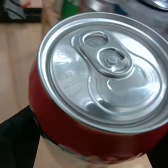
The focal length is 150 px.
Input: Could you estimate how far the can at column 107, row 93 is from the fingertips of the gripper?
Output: That's about 49mm.
